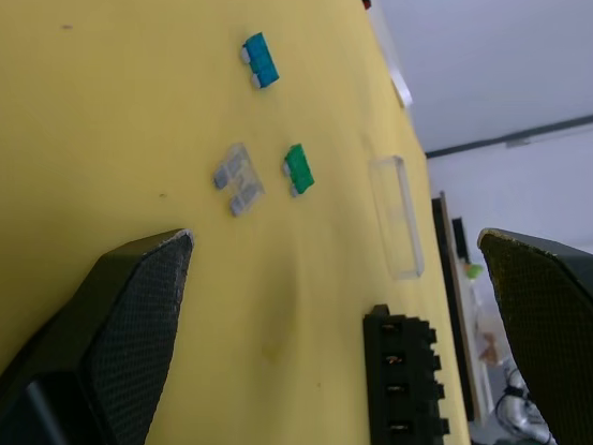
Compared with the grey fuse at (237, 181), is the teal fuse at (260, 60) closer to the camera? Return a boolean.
false

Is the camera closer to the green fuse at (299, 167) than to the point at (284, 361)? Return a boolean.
false

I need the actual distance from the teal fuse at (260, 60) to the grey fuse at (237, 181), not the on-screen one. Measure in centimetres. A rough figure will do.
6 centimetres or so.

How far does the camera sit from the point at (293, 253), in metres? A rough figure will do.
Roughly 0.16 metres.

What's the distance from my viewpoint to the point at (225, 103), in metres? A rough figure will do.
Its depth is about 0.13 metres.

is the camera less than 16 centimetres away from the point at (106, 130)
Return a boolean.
true

